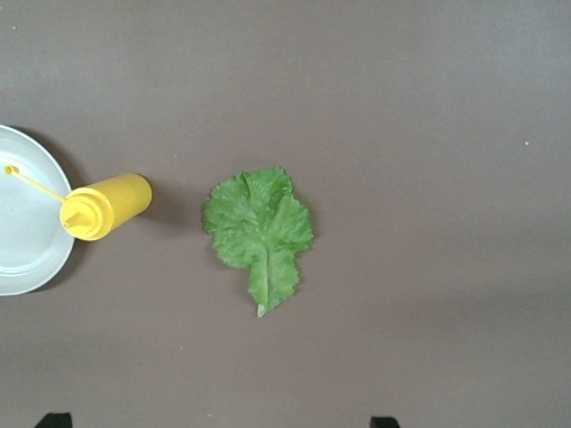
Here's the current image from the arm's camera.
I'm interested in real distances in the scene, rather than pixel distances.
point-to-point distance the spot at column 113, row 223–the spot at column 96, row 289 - 7.4 inches
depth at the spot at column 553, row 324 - 23.5 inches
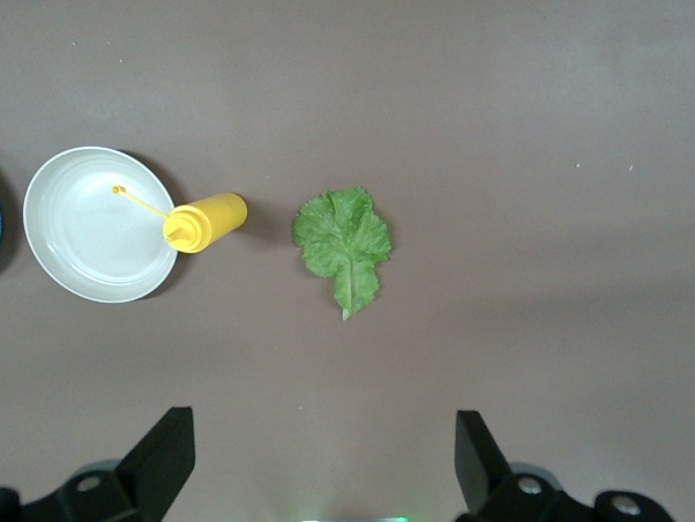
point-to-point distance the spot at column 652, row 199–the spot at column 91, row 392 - 31.6 inches
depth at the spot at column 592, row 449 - 24.8 inches
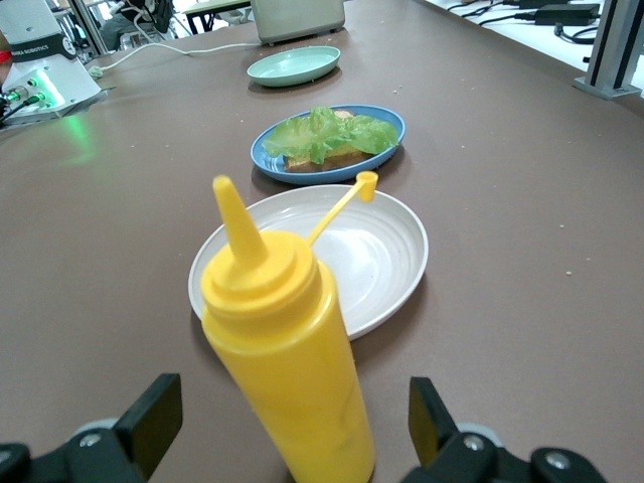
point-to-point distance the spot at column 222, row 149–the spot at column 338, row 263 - 13.2 inches
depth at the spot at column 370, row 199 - 7.6 inches
